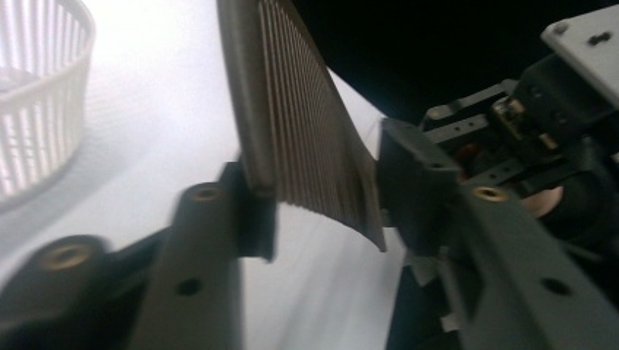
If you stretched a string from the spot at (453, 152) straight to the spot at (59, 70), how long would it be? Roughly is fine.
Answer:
It's about 229 millimeters.
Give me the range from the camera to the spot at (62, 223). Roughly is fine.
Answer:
Roughly 204 millimeters from the viewpoint.
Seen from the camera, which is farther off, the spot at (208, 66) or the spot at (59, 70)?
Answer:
The spot at (208, 66) is further.
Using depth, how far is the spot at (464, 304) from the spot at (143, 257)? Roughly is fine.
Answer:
Approximately 75 millimeters.
